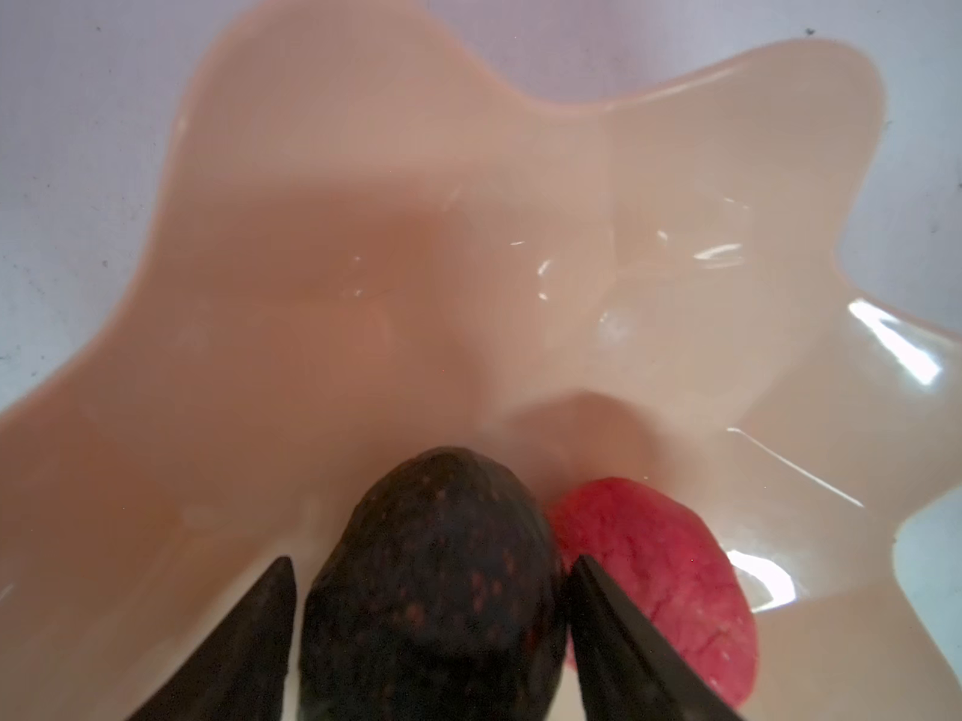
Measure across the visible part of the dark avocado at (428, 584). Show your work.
Actual span ≈ 5.1 cm
Opposite edges: (313, 584), (562, 584)
Span in the image = 562 - 313 = 249 px
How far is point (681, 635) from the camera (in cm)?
10.1
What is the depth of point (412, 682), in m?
0.067
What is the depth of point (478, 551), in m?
0.075
